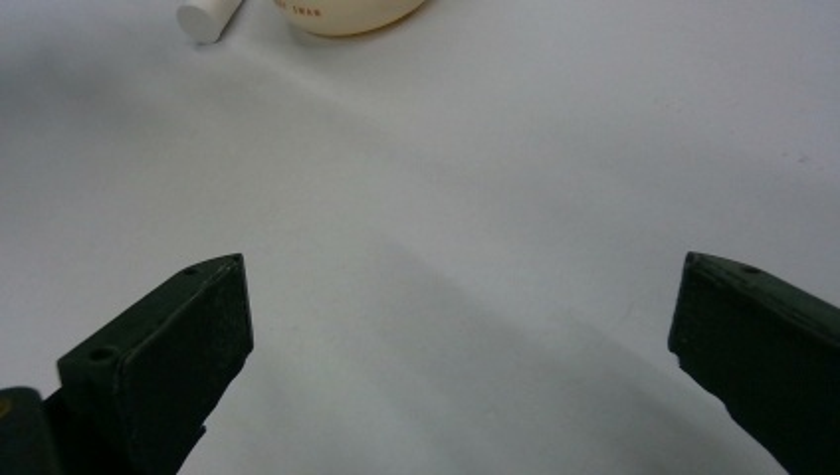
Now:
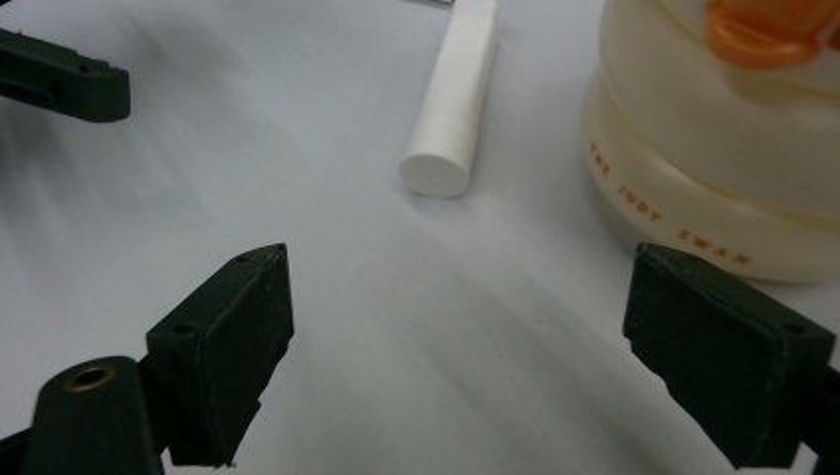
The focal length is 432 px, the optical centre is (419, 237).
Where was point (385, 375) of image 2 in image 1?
[162, 116]
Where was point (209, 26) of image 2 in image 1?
out of view
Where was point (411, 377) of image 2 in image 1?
[175, 113]
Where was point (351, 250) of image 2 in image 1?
[158, 73]
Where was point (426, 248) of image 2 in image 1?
[198, 63]
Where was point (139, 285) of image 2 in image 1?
[31, 115]
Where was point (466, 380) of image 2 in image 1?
[203, 108]
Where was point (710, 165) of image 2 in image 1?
out of view
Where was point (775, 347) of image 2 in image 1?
on the gripper
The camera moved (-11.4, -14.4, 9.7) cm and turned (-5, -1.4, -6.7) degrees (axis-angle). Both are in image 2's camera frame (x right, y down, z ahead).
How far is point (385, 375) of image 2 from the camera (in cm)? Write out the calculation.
In image 1: (162, 116)
Lens distortion: small
Corrected for the turn = (162, 116) rotated by (5, 1.4, 6.7) degrees = (186, 47)
Shift in y = 47 - 375 = -328 px
Pixels from centre = 47 - 237 = -190 px
Depth = (focal length * move down - pixels from centre * move ahead) / shift = (432 * (-14.4) - (-190) * 9.7) / (-328) = (-6220.8 - (-1843)) / (-328) = -4377.8 / (-328) = 13.3 cm
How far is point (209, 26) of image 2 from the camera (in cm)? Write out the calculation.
In image 1: out of view, so can't triangulate
Depth by eye ≈ 24.2 cm
